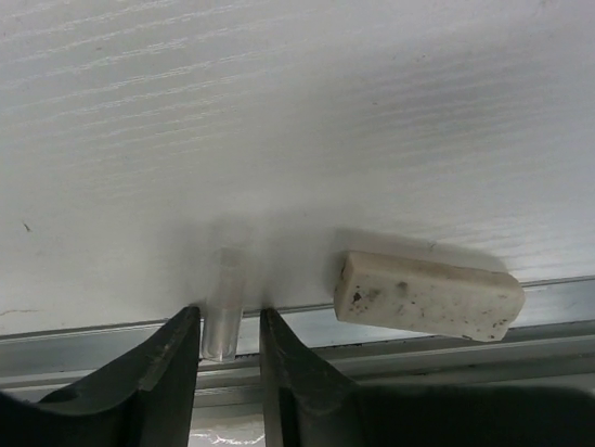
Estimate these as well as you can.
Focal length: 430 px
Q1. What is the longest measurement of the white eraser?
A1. Roughly 5.5 cm.

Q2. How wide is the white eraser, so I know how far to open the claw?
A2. Probably around 2.2 cm.

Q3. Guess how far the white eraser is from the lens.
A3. The depth is 12.7 cm.

